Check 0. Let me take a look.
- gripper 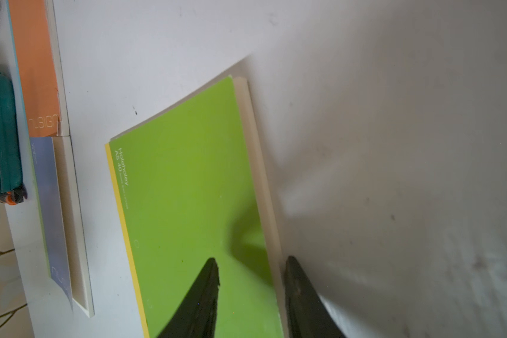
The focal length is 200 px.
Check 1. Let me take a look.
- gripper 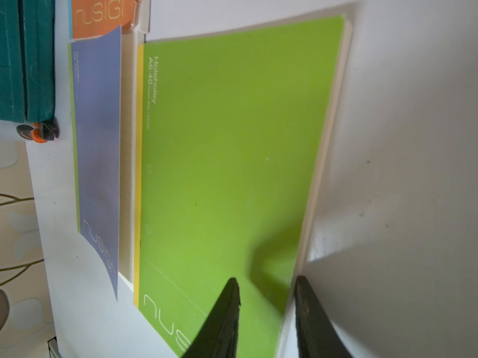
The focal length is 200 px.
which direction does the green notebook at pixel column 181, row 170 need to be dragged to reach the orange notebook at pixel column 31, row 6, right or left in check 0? left
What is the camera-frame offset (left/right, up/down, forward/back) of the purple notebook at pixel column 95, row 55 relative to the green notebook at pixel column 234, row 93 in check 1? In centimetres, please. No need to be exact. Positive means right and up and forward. -13, 6, 8
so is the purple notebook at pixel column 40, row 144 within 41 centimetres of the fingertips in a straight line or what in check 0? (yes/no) yes
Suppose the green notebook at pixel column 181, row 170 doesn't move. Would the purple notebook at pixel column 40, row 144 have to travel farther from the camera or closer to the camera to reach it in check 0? closer
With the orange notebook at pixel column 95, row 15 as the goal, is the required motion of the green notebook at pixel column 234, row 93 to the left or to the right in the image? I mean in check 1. left
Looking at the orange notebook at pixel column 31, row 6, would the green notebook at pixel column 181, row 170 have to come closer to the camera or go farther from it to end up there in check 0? farther
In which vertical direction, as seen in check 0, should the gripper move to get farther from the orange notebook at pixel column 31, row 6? down
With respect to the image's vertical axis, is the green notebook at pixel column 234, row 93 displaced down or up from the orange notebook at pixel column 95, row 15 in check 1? down
